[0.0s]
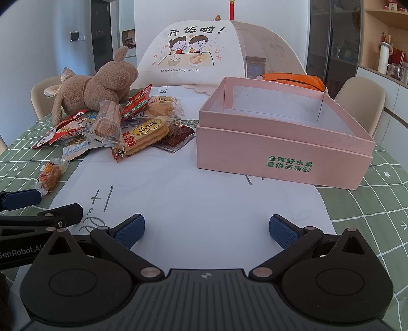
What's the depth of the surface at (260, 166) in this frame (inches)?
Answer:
About 7.7 inches.
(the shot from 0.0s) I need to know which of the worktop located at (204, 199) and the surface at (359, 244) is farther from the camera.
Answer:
The worktop located at (204, 199).
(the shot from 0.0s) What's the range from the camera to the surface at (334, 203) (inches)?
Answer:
About 6.7 inches.
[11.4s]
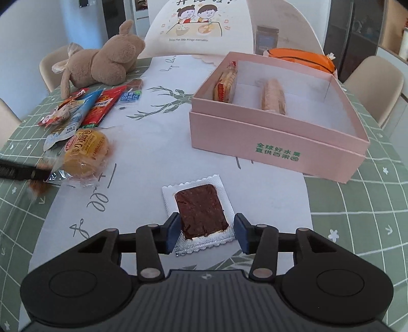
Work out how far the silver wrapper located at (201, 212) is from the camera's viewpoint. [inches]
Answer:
About 6.7 inches.
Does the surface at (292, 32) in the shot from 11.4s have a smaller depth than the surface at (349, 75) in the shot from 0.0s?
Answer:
Yep.
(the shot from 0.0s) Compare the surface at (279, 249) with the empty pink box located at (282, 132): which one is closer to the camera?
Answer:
The surface at (279, 249).
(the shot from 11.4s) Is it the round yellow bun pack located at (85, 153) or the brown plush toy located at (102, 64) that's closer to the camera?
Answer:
The round yellow bun pack.
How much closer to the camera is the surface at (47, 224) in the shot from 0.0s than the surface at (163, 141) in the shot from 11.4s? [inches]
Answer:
5.9 inches.
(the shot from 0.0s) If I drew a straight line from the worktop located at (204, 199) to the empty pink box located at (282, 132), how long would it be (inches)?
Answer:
About 3.9 inches.
